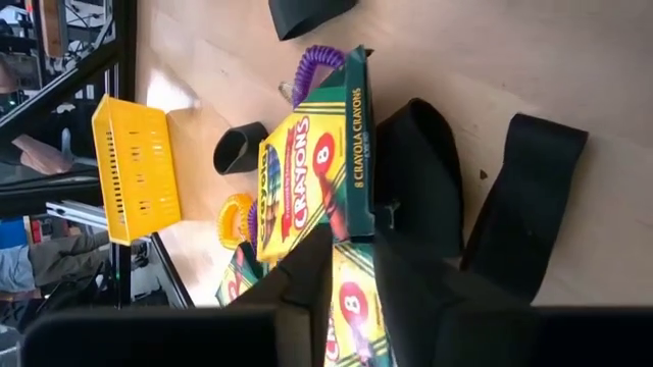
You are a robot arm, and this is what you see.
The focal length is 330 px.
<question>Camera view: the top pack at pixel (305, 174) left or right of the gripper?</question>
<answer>Easy: left.</answer>
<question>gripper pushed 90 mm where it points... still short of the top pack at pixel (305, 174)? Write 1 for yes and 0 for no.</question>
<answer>0</answer>
